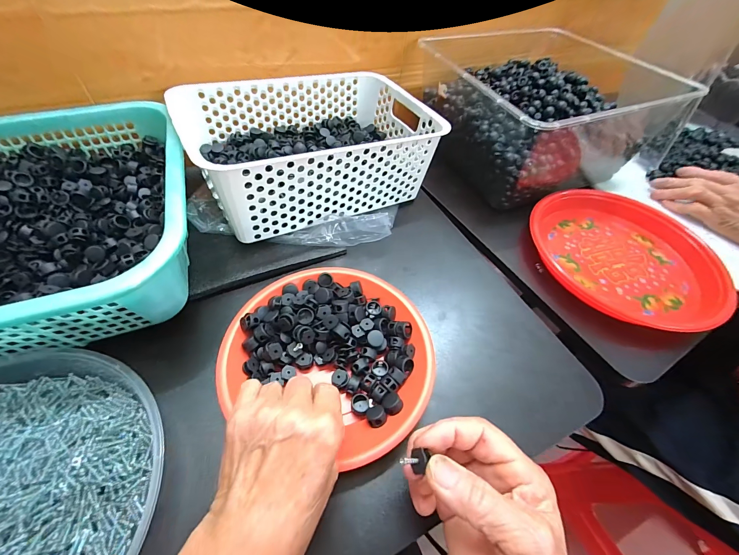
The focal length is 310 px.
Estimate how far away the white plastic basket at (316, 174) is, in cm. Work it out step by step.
Edges: (182, 146), (451, 126)
True size ≈ 37.8 cm
Size in pixels = √((451 - 182)² + (146 - 126)²) = 270 px
Depth = focal length · true size / size in pixels = 310 · 37.8 / 270 = 43.4 cm
